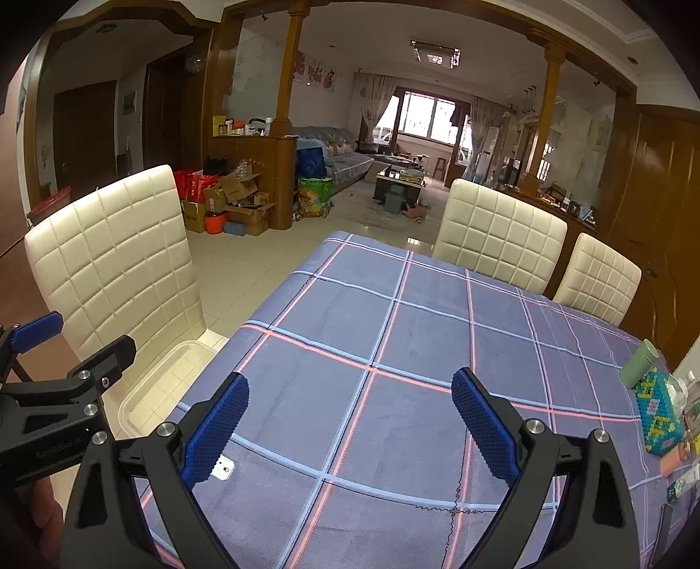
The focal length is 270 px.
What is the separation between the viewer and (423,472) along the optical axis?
24.8 cm

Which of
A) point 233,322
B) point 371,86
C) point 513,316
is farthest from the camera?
point 371,86

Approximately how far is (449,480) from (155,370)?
0.64m

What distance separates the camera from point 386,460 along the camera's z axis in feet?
0.85

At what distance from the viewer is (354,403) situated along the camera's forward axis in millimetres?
315

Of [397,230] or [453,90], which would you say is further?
[453,90]

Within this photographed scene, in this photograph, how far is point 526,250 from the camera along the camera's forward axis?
675mm

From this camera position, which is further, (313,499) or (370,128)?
(370,128)

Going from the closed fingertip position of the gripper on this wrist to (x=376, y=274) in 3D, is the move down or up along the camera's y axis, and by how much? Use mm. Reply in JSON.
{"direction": "up", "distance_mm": 83}

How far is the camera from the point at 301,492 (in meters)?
0.22

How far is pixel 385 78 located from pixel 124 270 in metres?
6.29

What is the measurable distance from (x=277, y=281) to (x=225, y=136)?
159.3cm

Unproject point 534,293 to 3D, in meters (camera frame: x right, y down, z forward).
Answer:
(0.592, -0.013, 0.714)

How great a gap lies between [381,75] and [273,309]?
6.31m

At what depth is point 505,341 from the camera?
44.4 centimetres

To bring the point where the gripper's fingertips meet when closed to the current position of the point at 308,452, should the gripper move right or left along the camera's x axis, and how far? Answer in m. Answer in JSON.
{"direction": "left", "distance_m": 0.046}

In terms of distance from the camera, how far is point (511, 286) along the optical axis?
619mm

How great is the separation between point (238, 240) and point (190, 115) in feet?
4.79

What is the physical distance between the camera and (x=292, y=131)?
3.31 meters

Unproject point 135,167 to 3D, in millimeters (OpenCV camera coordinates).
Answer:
(-2817, -1704, 2382)

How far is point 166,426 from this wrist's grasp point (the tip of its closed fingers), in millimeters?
89

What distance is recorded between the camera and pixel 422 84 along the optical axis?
426.5 cm

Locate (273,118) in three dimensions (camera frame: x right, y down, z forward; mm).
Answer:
(-678, -1590, 1946)

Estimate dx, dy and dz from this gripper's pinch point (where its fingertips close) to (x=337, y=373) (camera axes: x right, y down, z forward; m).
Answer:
(-0.017, 0.065, 0.220)

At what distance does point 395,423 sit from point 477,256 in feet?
1.99

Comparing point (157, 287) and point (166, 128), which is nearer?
point (157, 287)

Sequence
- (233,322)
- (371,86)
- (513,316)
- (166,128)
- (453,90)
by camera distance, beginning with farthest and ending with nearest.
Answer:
(371,86), (453,90), (166,128), (233,322), (513,316)
